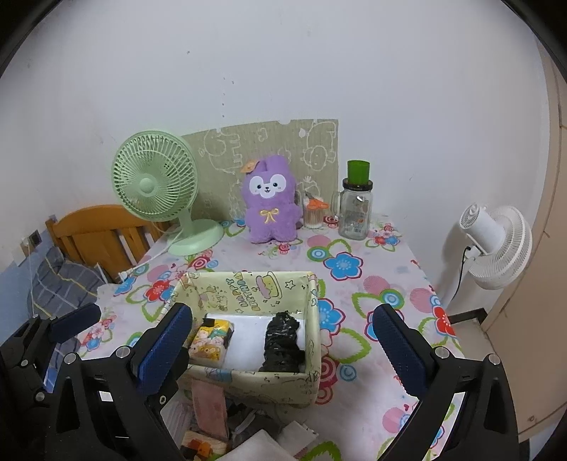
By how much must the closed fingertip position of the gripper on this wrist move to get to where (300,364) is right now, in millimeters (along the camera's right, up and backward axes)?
(23, -120, -120)

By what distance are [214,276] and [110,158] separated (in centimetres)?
66.8

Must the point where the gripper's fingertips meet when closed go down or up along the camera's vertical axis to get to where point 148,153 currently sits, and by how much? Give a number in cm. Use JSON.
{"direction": "up", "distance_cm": 21.5}

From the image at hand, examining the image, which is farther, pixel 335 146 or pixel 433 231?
pixel 433 231

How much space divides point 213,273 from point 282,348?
142mm

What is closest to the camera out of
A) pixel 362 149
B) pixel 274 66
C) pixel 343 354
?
pixel 343 354

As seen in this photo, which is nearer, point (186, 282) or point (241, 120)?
point (186, 282)

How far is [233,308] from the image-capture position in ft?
1.070

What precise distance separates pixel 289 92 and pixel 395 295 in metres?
0.523

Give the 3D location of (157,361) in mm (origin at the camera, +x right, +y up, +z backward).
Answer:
(-50, -48, -68)

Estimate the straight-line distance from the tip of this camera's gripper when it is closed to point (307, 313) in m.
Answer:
0.138

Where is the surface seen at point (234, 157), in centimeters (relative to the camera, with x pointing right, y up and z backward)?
(-13.0, 23.5, -56.3)

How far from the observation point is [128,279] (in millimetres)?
450

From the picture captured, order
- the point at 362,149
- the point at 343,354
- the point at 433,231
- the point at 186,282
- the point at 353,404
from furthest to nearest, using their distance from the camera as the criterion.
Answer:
the point at 433,231 → the point at 362,149 → the point at 186,282 → the point at 343,354 → the point at 353,404

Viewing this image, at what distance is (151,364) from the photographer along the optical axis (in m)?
0.063

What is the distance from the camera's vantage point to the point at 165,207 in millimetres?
422

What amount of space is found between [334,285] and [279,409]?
244 millimetres

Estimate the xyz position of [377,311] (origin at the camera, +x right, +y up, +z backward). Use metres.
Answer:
(0.049, -0.036, -0.101)

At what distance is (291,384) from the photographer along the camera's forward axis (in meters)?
0.172

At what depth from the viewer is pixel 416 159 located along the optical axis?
516 mm

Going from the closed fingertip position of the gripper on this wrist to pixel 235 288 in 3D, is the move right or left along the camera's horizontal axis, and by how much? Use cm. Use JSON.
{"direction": "left", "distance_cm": 6.8}

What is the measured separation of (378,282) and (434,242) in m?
0.465

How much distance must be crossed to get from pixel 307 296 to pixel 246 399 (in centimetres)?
15.7

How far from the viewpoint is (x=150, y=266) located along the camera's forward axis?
0.489 m

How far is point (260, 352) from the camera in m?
0.284

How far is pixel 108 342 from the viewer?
0.291m

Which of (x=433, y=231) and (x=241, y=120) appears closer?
(x=241, y=120)
